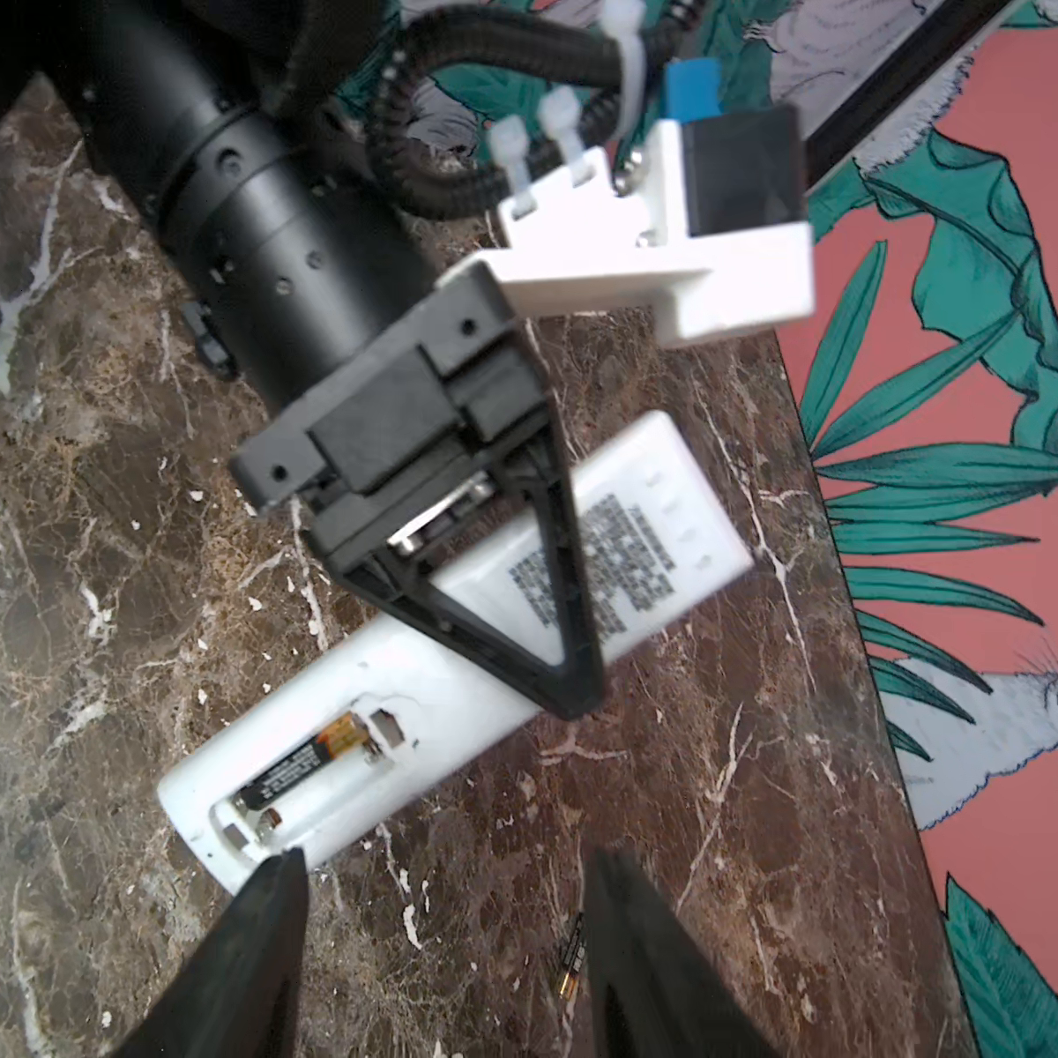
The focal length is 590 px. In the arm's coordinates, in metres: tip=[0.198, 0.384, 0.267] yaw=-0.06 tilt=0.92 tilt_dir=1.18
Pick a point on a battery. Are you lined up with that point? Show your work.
Battery: at (339, 736)
Where the gripper would land if lowered vertically: (246, 831)
Offset right in the image ~ 0.002 m
Offset up in the image ~ 0.028 m
Image right, in the arm's axes = (cos(yaw), sin(yaw)) = (cos(-0.06), sin(-0.06)) = (0.998, -0.060)
Image up, in the arm's axes = (-sin(yaw), cos(yaw)) = (0.060, 0.998)
Move = offset right * image right + offset up * image up = 0.002 * (0.998, -0.060) + 0.028 * (0.060, 0.998) = (0.004, 0.028) m
New position = tip + move = (0.198, 0.384) + (0.004, 0.028) = (0.202, 0.412) m
Distance to move = sqrt(0.004**2 + 0.028**2) = 0.028 m
Lined up (within 0.02 m)? 0.028 >= 0.02, so no
